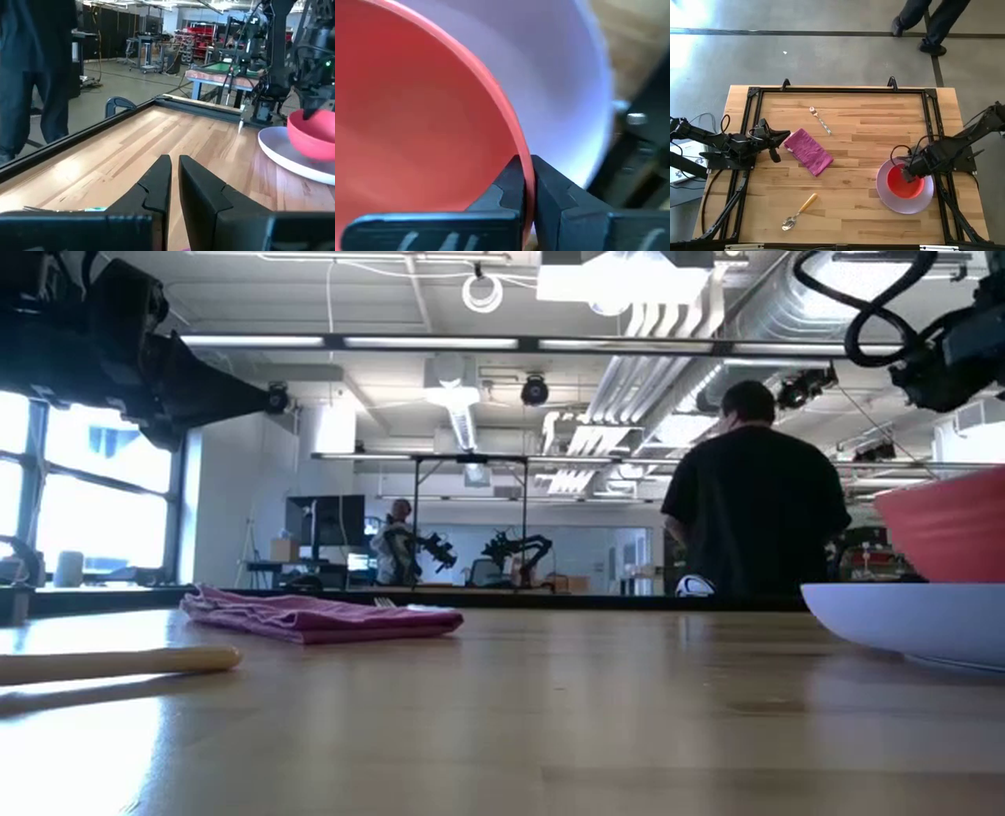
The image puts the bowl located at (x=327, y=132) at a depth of 53.3 cm.
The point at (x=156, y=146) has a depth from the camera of 53.6 cm.
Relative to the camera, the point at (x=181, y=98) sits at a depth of 89.5 cm.
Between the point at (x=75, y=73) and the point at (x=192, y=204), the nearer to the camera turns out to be the point at (x=192, y=204).
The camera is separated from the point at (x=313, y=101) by 49.8 cm.
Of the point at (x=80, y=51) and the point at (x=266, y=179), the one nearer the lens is the point at (x=266, y=179).
